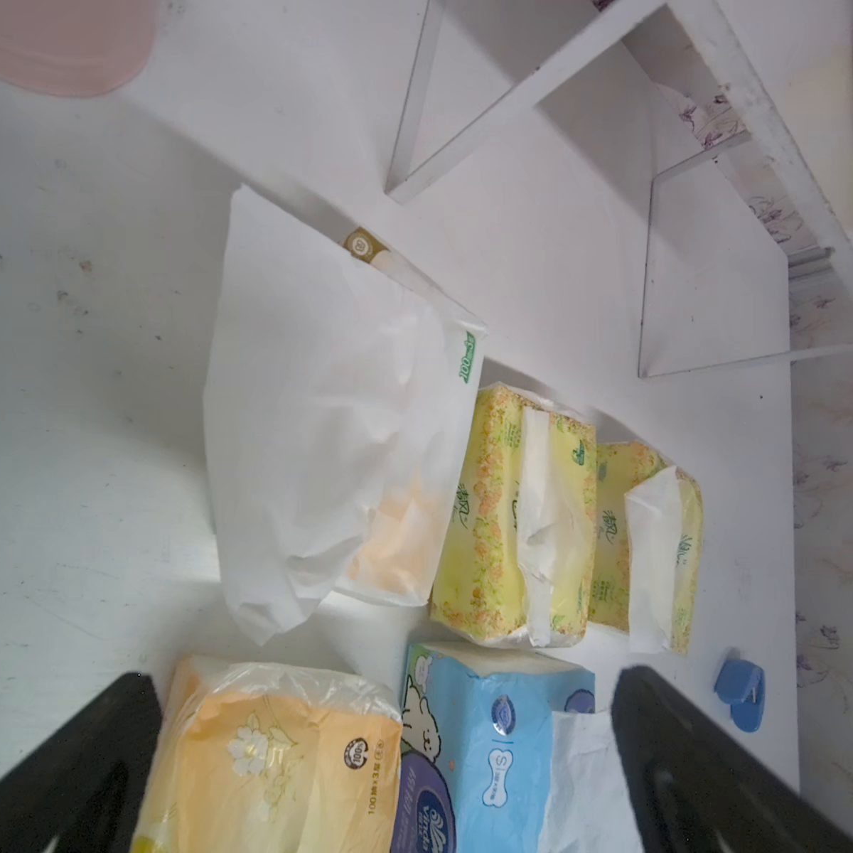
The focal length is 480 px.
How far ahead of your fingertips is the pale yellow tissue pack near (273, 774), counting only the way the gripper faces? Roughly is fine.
Approximately 4 centimetres.

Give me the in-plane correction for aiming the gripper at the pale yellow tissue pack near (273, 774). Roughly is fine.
Left: 4 centimetres; down: 10 centimetres.

